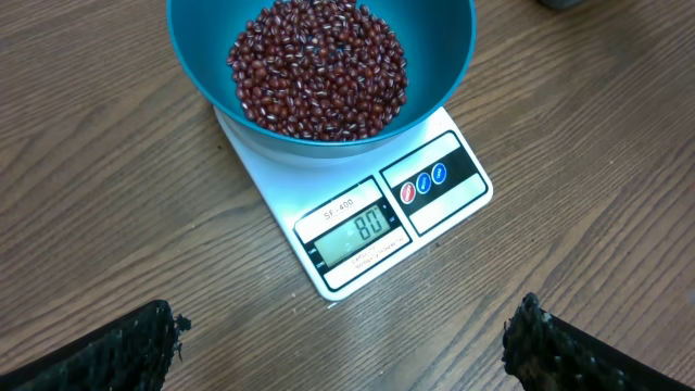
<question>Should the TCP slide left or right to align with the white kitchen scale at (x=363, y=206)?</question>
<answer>right</answer>
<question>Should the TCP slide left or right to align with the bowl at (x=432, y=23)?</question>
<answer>right</answer>
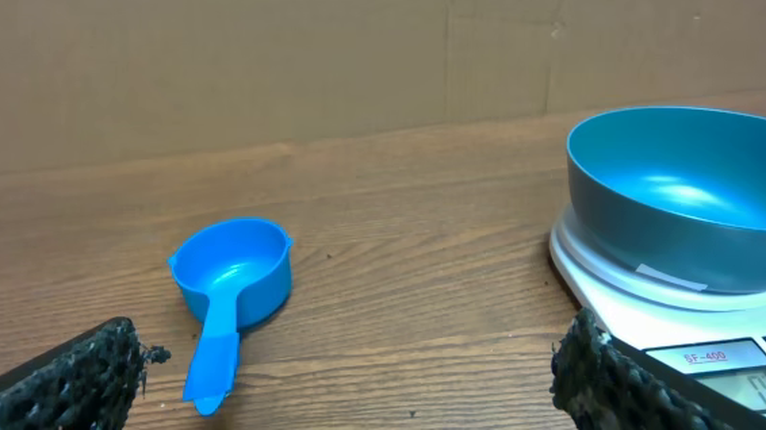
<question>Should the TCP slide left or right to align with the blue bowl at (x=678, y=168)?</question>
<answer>right</answer>
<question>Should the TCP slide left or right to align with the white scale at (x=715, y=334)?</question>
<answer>right</answer>
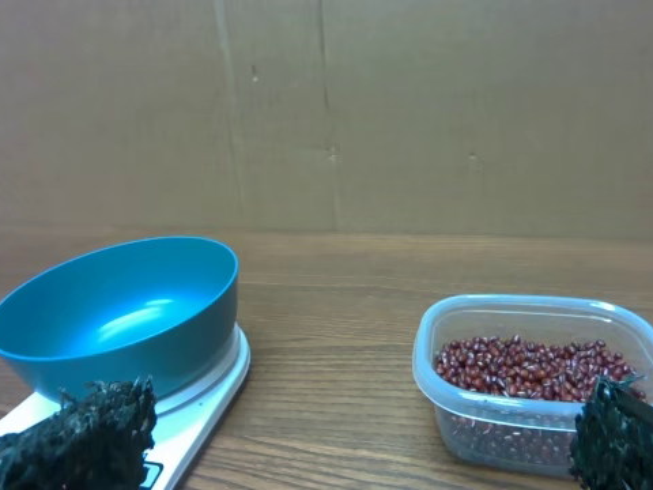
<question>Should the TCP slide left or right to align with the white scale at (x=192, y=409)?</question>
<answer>left</answer>
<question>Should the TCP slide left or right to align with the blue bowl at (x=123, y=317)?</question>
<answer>left</answer>
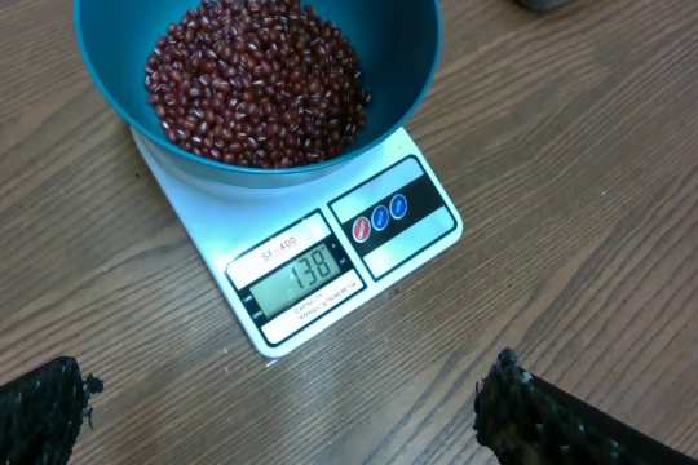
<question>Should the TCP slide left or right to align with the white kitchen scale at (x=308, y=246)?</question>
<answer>right</answer>
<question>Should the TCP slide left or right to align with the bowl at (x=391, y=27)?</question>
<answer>right</answer>
